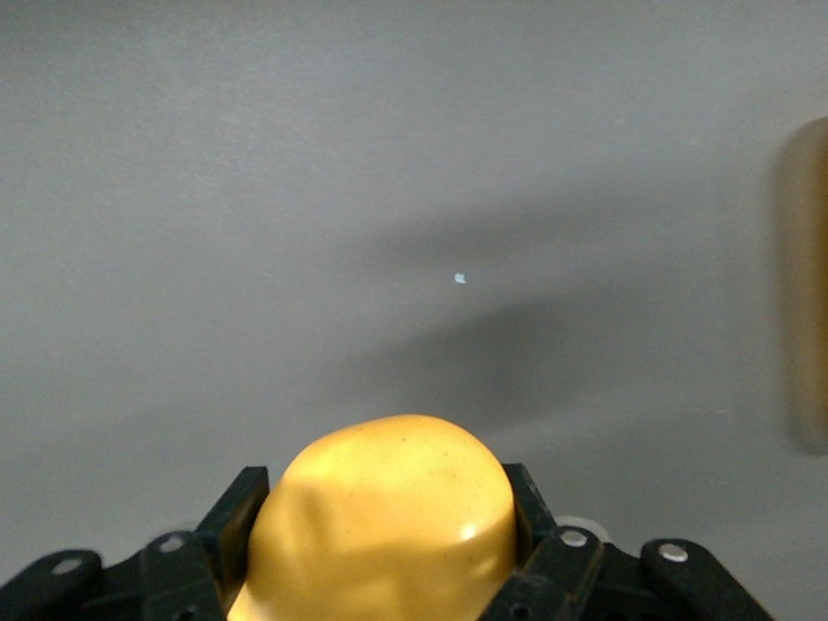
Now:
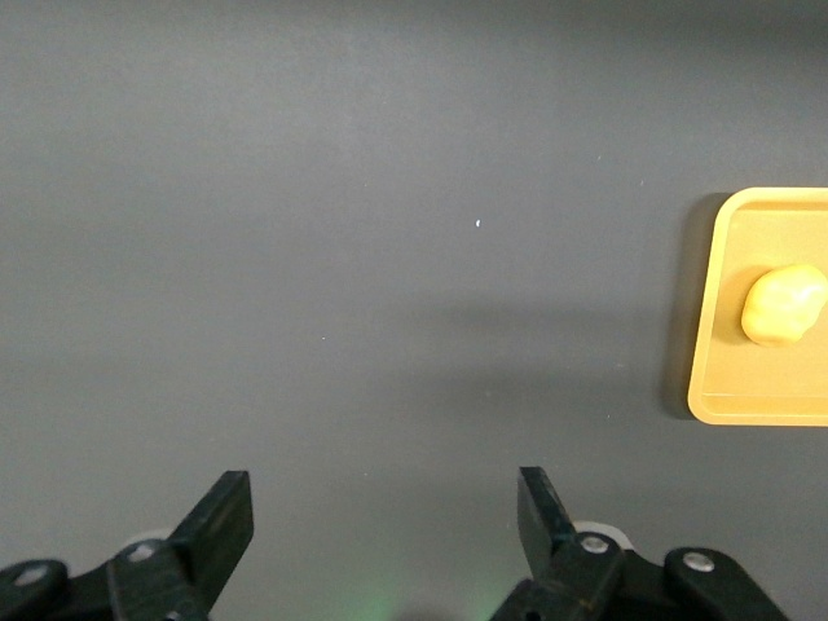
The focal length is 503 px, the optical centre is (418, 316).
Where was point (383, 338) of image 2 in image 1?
hidden
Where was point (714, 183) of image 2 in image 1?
[812, 97]
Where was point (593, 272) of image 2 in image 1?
[652, 289]
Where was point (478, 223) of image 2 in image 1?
[457, 271]
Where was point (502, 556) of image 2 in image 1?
out of view
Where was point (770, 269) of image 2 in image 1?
out of view
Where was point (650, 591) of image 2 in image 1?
on the gripper
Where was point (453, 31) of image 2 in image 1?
out of view
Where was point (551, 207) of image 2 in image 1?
[565, 213]
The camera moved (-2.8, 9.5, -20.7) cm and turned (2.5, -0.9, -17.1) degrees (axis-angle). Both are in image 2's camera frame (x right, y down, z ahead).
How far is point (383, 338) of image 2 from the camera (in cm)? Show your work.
Same point in image 1: hidden, so can't triangulate
Estimated depth ≈ 58.3 cm
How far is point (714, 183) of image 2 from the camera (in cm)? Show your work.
Same point in image 1: (812, 97)
Lens distortion: small
Corrected for the turn = (812, 97) rotated by (-2.5, 0.9, 17.1) degrees = (864, 245)
Parallax in x = 864 - 714 = 150 px
Pixels from centre = 864 - 418 = 446 px
Depth = (focal length · move right - pixels from centre · move ahead) / parallax = (503 · (-2.8) - 446 · (-20.7)) / 150 = (-1408.4 - (-9232.2)) / 150 = 7823.8 / 150 = 52.2 cm
